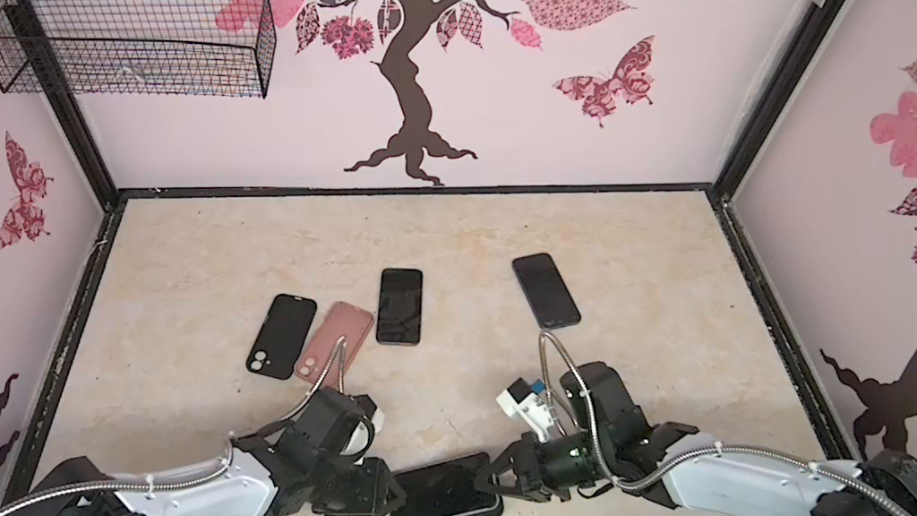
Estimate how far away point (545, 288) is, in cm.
108.9
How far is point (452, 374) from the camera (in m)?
0.991
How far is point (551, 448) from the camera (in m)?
0.772
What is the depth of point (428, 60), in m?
1.090
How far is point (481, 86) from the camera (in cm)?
112.8
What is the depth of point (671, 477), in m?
0.625
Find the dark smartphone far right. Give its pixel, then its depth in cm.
(552, 305), 106.5 cm
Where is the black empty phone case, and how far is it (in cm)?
(280, 339), 102.9 cm
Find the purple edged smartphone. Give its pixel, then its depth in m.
(401, 288), 1.079 m
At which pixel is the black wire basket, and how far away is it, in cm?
(178, 41), 81.5 cm
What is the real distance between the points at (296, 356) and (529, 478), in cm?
40.6
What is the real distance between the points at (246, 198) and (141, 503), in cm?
81.9
